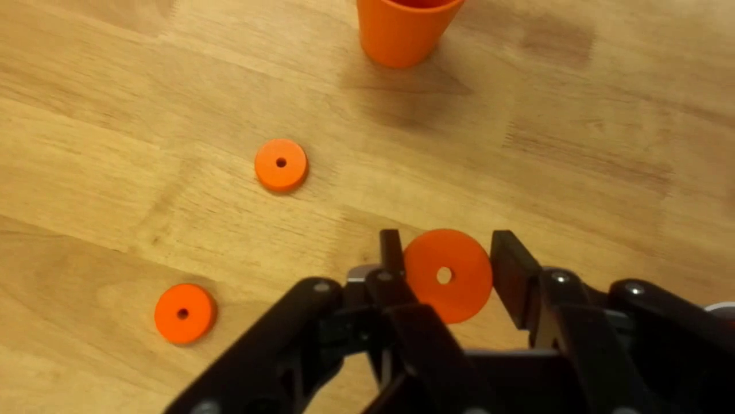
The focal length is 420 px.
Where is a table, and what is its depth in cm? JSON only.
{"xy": [574, 190], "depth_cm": 31.5}
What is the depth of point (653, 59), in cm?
34.2
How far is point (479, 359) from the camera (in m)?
0.094
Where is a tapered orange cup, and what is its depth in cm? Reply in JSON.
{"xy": [402, 34], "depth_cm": 26.5}
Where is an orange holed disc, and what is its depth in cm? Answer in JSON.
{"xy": [468, 276], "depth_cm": 15.9}
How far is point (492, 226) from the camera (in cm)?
30.5
